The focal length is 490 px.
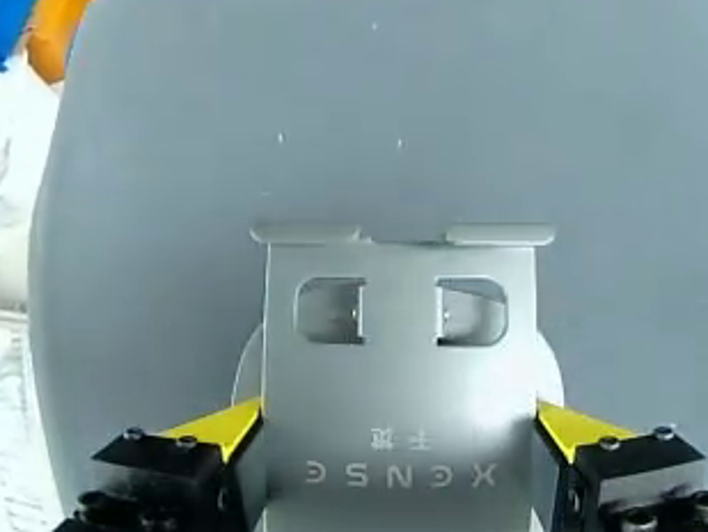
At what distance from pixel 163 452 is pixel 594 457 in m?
0.078

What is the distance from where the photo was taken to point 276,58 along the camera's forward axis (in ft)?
0.797

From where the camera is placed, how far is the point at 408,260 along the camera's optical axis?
0.104 m

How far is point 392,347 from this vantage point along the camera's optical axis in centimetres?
10.3

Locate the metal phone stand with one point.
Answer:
(399, 404)

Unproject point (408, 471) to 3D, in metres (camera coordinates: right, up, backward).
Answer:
(0.011, -0.046, -0.101)

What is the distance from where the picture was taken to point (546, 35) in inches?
8.92

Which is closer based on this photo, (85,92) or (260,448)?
(260,448)

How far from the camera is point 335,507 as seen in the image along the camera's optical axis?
0.102 metres

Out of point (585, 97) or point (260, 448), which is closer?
point (260, 448)

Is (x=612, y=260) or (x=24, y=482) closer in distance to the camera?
(x=612, y=260)

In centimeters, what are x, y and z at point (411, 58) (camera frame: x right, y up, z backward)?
(2.8, 10.7, -23.3)

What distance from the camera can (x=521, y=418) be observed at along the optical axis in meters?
0.100

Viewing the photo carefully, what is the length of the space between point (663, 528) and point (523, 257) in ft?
0.216

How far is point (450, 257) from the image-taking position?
104mm

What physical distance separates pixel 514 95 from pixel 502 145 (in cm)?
3.0

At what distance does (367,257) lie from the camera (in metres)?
0.105

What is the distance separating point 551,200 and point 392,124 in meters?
0.085
